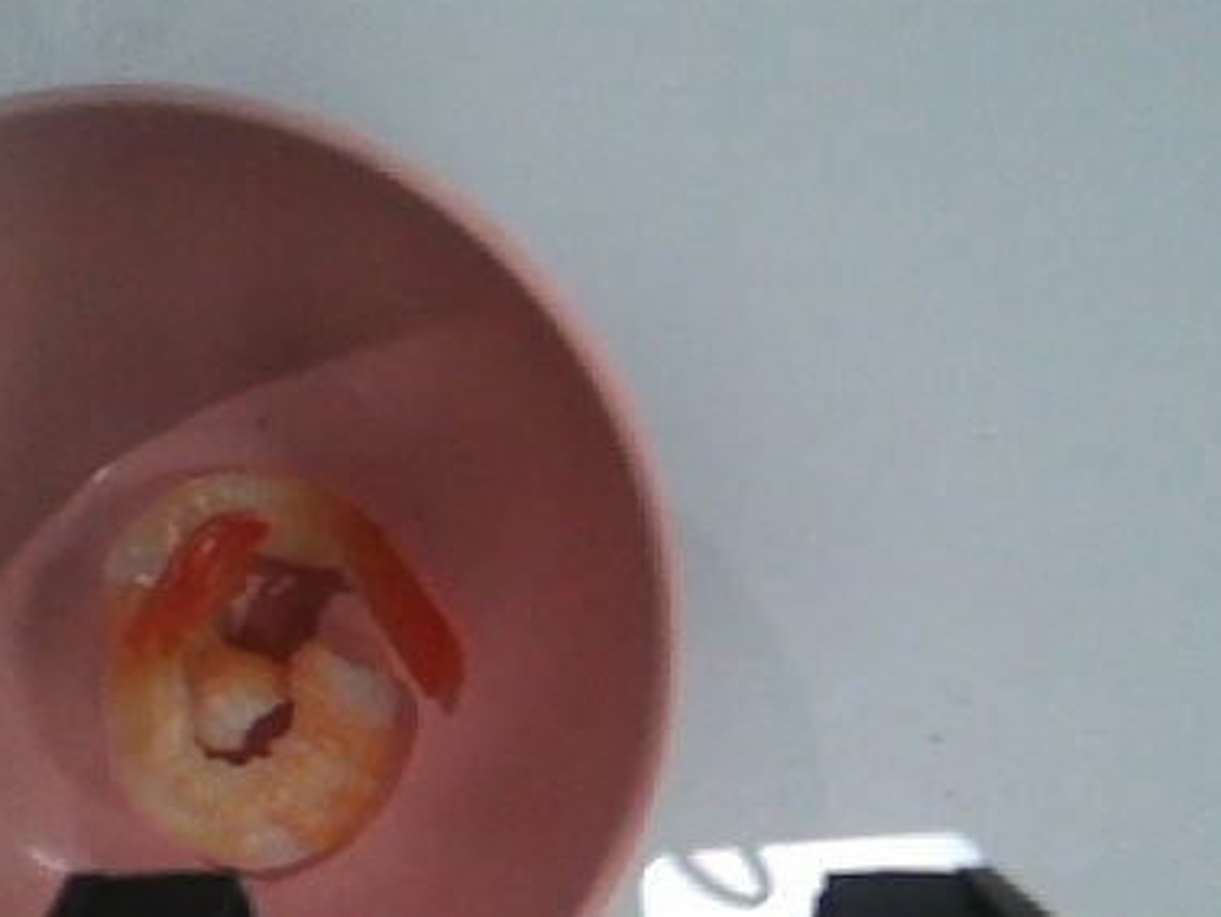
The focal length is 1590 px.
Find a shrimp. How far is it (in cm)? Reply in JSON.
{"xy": [257, 743], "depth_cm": 23.8}
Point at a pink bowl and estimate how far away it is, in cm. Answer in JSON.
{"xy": [63, 299], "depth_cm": 22.4}
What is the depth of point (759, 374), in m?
0.257
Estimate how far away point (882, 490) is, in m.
0.258
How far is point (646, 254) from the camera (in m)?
0.257
